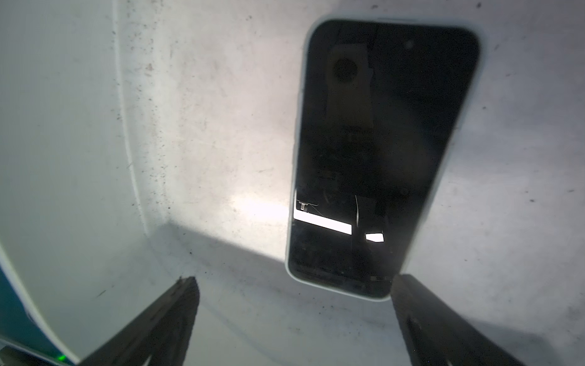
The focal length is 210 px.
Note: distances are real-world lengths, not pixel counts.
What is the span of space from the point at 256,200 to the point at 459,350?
0.119 metres

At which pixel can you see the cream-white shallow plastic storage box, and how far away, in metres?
(55, 158), 0.106 metres

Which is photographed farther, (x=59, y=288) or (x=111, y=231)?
(x=111, y=231)

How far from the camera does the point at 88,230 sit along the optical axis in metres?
0.129

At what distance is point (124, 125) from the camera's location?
0.129 meters

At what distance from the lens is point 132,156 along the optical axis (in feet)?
0.453

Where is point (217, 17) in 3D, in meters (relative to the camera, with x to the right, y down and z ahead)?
(-0.040, -0.083, 0.110)

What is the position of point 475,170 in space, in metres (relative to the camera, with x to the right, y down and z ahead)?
(0.101, -0.007, 0.117)

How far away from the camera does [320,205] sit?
0.141m

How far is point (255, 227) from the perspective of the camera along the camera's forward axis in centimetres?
16.0

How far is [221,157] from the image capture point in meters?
0.142

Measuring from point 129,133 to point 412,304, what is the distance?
17.4 centimetres

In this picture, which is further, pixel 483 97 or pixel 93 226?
pixel 93 226

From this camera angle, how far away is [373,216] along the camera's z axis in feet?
0.446

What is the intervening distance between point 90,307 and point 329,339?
0.164 meters

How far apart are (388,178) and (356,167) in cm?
1.9

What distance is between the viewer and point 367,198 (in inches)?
5.21
